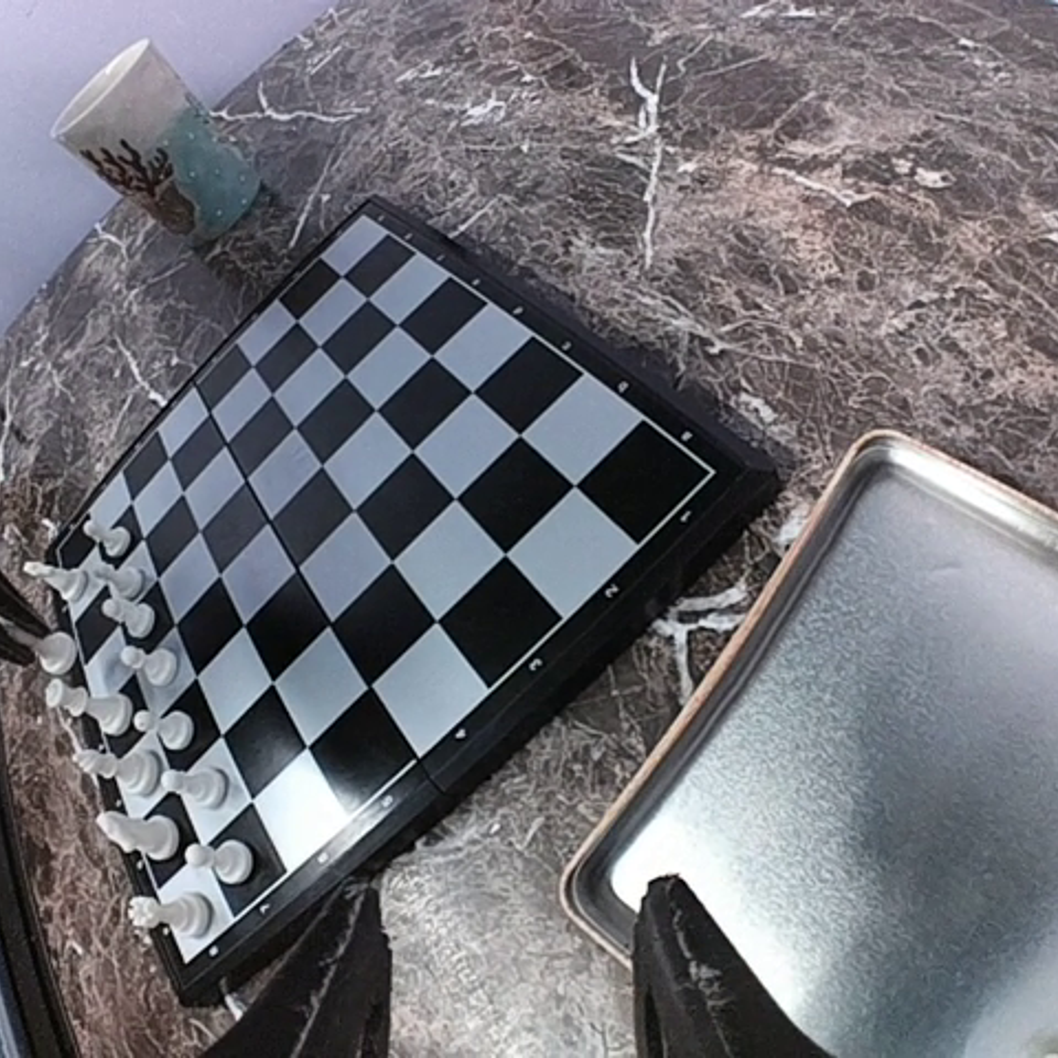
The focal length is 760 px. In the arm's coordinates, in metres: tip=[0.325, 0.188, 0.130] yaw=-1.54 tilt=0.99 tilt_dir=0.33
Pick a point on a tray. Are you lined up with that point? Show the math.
Tray: at (926, 662)
Going straight down, the gripper lands at: (689, 897)
Error right in the picture ≈ 0.074 m
Error up in the picture ≈ 0.057 m
Picture right, in the arm's axes = (cos(yaw), sin(yaw)) = (cos(-1.54), sin(-1.54)) = (0.031, -1.000)
Picture up, in the arm's axes = (-sin(yaw), cos(yaw)) = (1.000, 0.031)
Move = error right × picture right + error up × picture up = 0.074 × (0.031, -1.000) + 0.057 × (1.000, 0.031) = (0.059, -0.072) m
Goal = tip + move = (0.325, 0.188) + (0.059, -0.072) = (0.384, 0.116) m
Distance to move = √(0.059² + (-0.072)²) = 0.093 m
Lined up (within 0.02 m)? 0.093 ≥ 0.02, so no
